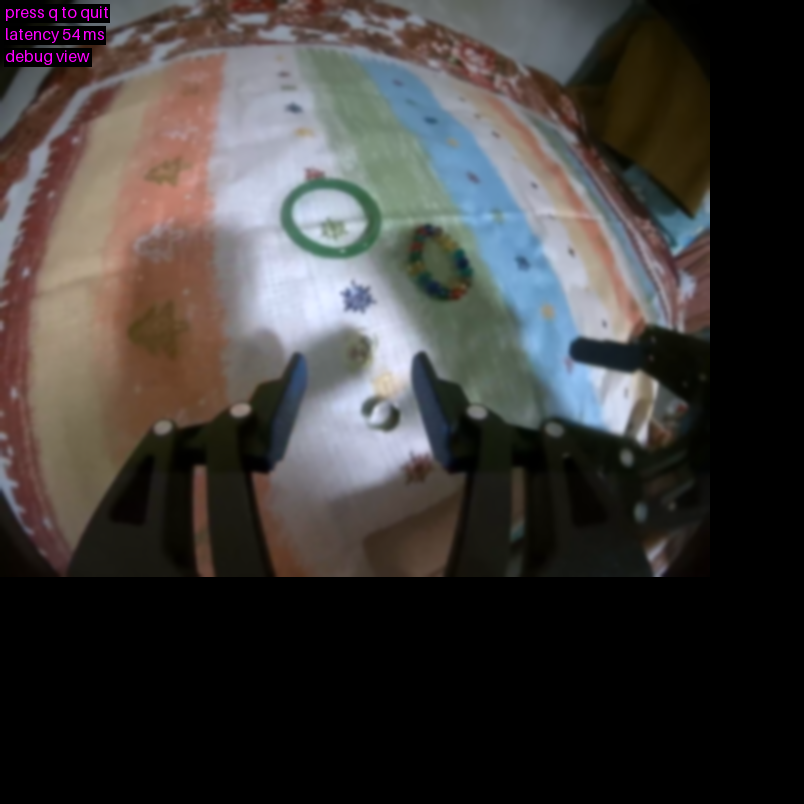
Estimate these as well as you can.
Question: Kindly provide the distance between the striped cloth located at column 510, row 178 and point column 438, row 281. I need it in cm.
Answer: roughly 24 cm

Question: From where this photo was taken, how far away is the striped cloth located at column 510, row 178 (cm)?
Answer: roughly 32 cm

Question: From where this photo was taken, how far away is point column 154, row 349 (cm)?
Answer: roughly 13 cm

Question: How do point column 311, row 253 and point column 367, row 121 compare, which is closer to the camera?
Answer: point column 311, row 253

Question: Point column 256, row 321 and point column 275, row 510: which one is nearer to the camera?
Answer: point column 275, row 510

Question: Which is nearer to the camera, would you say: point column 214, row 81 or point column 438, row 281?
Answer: point column 438, row 281

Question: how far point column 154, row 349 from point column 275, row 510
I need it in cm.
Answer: roughly 12 cm

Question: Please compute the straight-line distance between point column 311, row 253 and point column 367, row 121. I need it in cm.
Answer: roughly 20 cm

